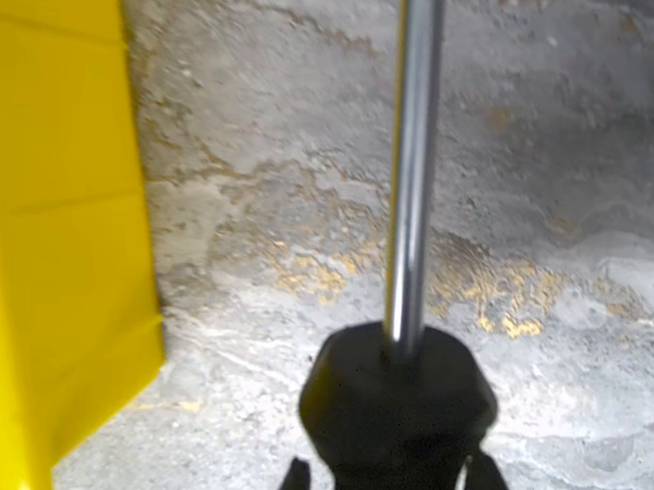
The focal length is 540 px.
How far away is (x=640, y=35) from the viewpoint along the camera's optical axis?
15.1 cm

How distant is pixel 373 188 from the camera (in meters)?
0.180

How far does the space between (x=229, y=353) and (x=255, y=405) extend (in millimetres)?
20

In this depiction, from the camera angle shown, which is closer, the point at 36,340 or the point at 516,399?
the point at 36,340

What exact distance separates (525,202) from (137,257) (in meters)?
0.132

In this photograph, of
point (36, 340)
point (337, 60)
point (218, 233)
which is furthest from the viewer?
point (218, 233)

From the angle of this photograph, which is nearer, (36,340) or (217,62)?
(36,340)

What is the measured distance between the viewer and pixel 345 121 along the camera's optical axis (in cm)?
17.9

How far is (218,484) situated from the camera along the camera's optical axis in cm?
21.4

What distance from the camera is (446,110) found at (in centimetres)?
17.0

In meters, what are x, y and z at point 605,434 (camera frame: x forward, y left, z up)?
(0.175, -0.094, -0.059)

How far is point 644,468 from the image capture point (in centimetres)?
17.4

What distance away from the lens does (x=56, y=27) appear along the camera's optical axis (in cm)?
15.4

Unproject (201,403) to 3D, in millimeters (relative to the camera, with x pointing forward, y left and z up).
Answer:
(210, 44, -53)

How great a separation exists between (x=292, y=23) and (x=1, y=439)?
0.133 meters

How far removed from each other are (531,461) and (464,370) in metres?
0.126

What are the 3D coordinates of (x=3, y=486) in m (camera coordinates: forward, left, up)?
(0.139, 0.072, -0.050)

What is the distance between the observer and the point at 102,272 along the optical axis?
0.570ft

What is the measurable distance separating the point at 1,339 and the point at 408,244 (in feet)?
0.334

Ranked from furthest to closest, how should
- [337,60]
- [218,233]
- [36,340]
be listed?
1. [218,233]
2. [337,60]
3. [36,340]

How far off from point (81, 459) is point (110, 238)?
0.095 m

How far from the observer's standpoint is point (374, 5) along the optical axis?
0.556ft

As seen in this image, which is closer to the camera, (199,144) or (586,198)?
(586,198)
